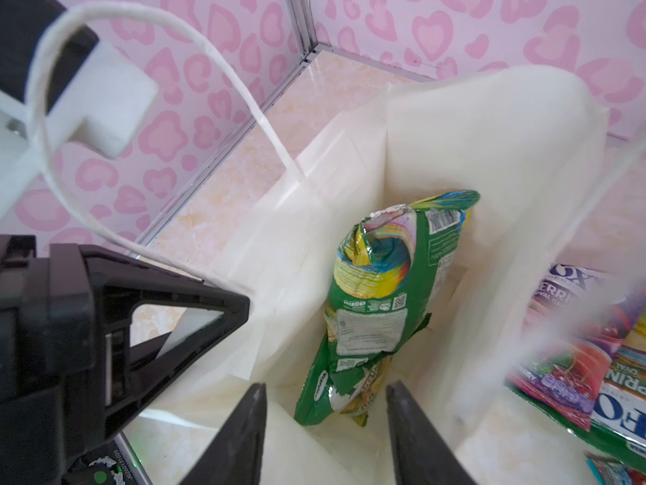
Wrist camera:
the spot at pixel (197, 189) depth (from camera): 53.3 cm.
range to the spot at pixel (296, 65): 64.5 cm.
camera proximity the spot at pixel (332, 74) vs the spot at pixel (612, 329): The spot at pixel (612, 329).
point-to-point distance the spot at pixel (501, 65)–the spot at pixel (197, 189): 56.3 cm.
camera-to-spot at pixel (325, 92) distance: 54.6 cm.
